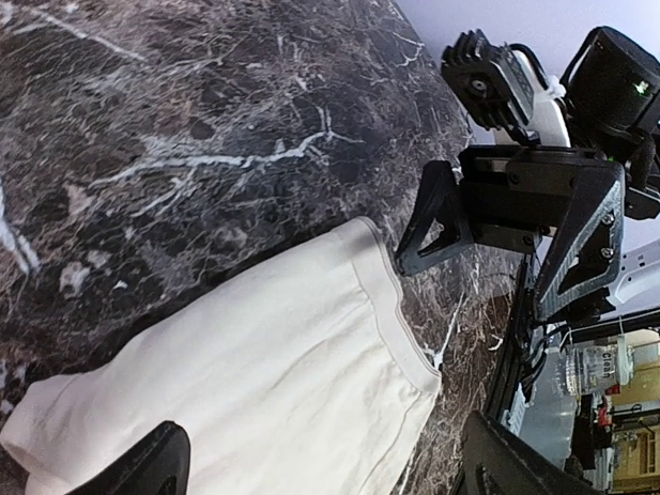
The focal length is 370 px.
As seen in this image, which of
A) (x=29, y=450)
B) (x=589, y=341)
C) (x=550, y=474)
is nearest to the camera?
(x=550, y=474)

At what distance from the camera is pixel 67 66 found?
0.143 metres

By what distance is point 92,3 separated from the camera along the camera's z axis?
0.513 feet

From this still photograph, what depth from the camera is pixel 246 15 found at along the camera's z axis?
25.2 cm

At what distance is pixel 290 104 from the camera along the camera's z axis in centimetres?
26.0

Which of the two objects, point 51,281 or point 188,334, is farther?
point 188,334

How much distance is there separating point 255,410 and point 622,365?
852 mm

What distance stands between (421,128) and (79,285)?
1.293 ft

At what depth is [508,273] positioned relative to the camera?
1.716ft

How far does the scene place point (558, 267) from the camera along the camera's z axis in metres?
0.134

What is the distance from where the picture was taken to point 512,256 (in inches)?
22.04

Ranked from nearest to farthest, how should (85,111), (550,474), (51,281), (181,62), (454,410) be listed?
1. (550,474)
2. (51,281)
3. (85,111)
4. (181,62)
5. (454,410)

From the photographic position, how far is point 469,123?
57.8cm

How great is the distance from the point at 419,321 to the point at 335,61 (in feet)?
0.830

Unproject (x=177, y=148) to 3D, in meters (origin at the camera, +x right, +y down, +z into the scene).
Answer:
(-0.083, -0.054, 0.184)

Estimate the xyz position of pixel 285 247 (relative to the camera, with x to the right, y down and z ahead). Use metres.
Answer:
(-0.027, 0.000, 0.222)

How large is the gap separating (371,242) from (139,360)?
17.8 centimetres

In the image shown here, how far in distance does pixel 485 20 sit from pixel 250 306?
2.124ft

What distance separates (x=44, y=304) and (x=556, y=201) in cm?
26.1

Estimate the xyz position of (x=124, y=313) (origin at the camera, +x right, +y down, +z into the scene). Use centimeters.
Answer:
(-9.1, 3.0, 14.4)

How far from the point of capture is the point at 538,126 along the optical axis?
18.6 cm

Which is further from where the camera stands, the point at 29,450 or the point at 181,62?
the point at 181,62

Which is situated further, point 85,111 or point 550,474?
point 85,111
